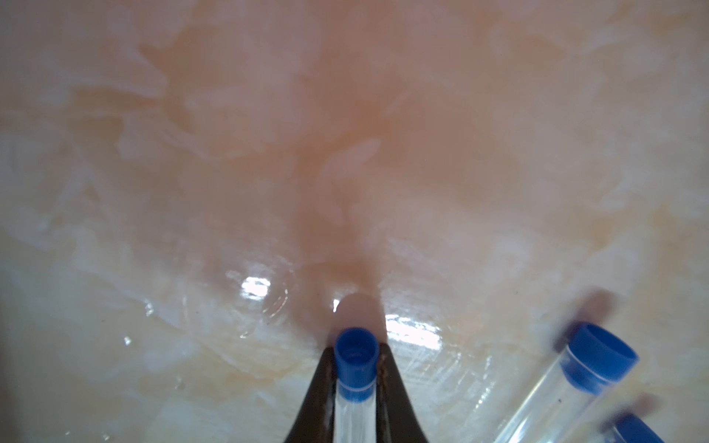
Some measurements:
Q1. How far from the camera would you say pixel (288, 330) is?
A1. Somewhere near 9 cm.

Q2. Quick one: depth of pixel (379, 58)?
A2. Its depth is about 6 cm.

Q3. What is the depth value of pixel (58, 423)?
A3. It's about 11 cm away.

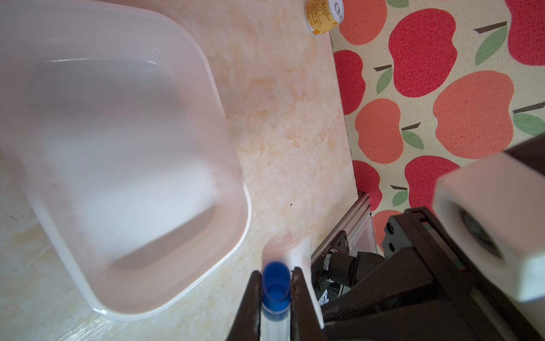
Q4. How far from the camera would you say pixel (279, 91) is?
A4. Somewhere near 39 cm.

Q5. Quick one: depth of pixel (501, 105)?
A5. Its depth is about 43 cm.

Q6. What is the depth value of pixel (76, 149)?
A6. It's about 18 cm away.

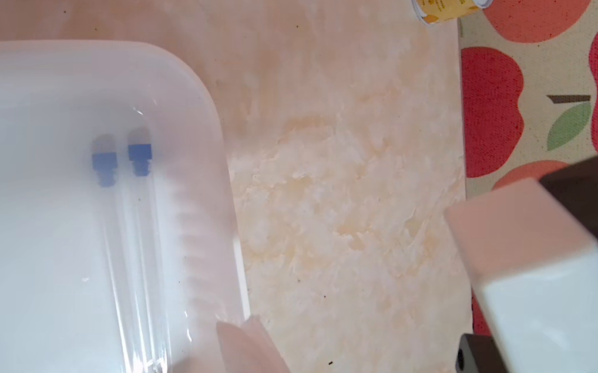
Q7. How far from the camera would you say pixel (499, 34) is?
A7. Somewhere near 64 cm.

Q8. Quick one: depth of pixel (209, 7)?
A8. Its depth is about 31 cm.

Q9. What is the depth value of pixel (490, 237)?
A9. It's about 8 cm away.

